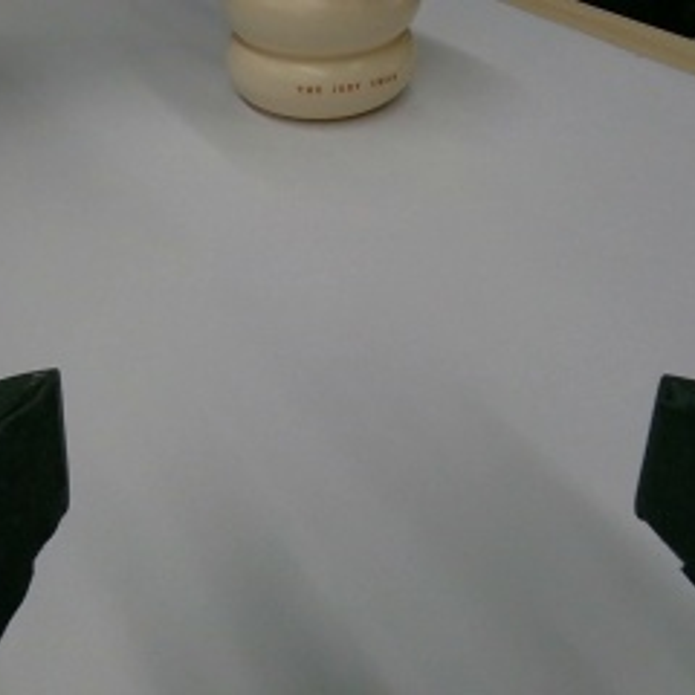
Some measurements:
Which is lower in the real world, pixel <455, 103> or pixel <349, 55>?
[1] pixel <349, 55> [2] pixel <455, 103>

[2]

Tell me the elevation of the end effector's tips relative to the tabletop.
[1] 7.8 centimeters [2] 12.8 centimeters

[1]

